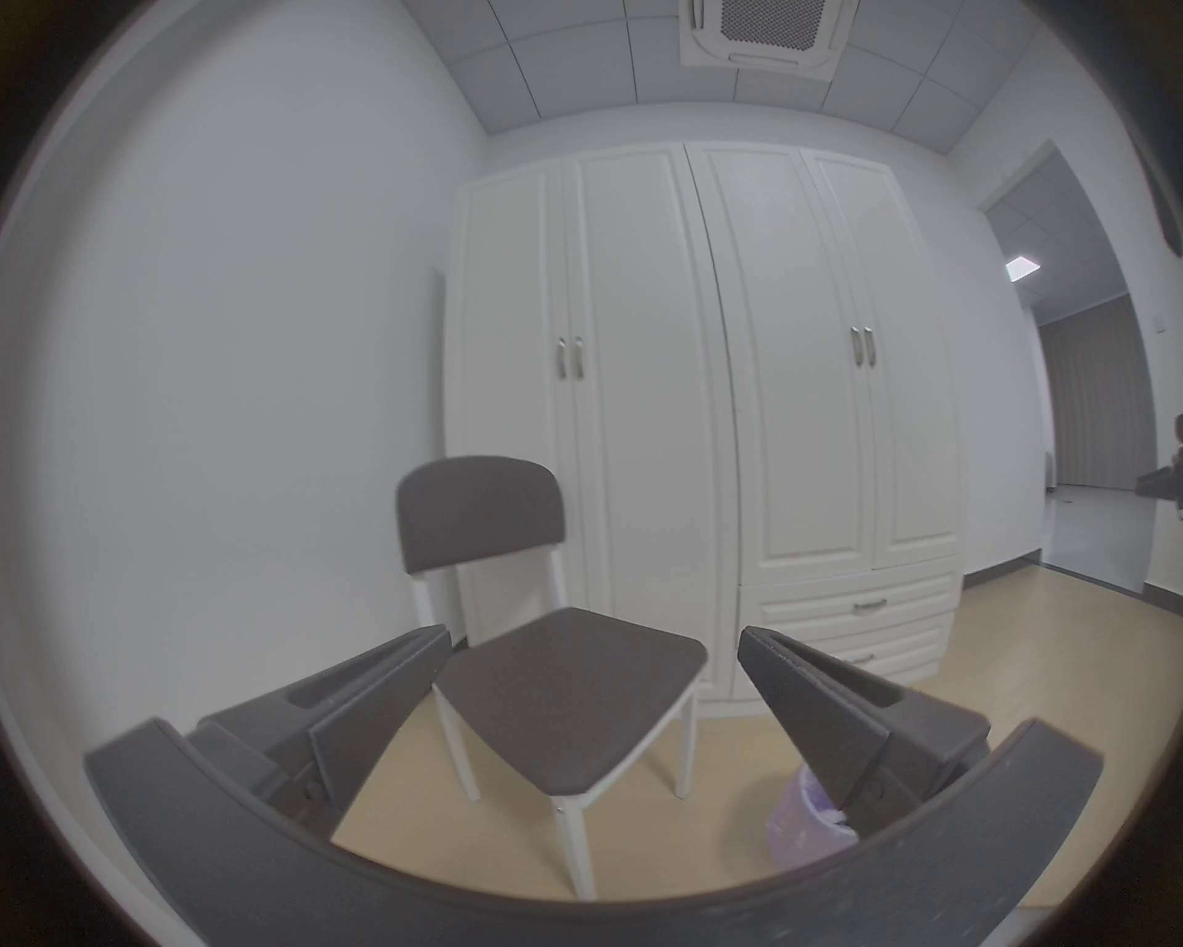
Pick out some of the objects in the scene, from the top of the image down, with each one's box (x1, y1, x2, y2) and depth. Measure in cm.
- white wardrobe: [444, 142, 964, 713]; 73.5 cm
- dark brown chair: [397, 456, 707, 900]; 41.1 cm

